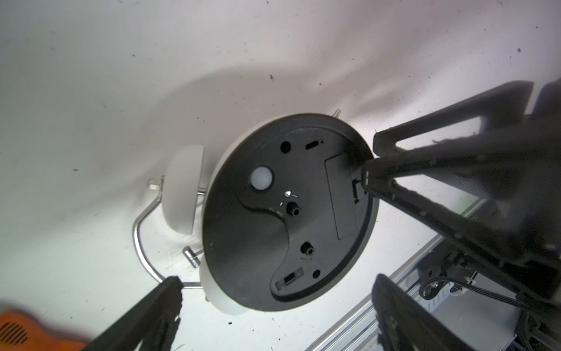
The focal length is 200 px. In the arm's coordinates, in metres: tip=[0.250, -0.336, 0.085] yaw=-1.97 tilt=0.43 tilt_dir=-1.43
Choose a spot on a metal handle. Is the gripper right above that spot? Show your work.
Metal handle: at (193, 285)
Where the gripper would land: (264, 257)
Error right in the picture ≈ -0.044 m
Error up in the picture ≈ -0.051 m
Picture right, in the arm's axes = (cos(yaw), sin(yaw)) = (cos(-1.97), sin(-1.97)) = (-0.389, -0.921)
Picture up, in the arm's axes = (-sin(yaw), cos(yaw)) = (0.921, -0.389)
Move = error right × picture right + error up × picture up = -0.044 × (-0.389, -0.921) + (-0.051) × (0.921, -0.389) = (-0.030, 0.060) m
Target = tip + move = (0.250, -0.336) + (-0.030, 0.060) = (0.220, -0.276) m
Length of the move = √((-0.030)² + 0.060²) = 0.067 m
Lined up (within 0.02 m)? 0.067 ≥ 0.02, so no
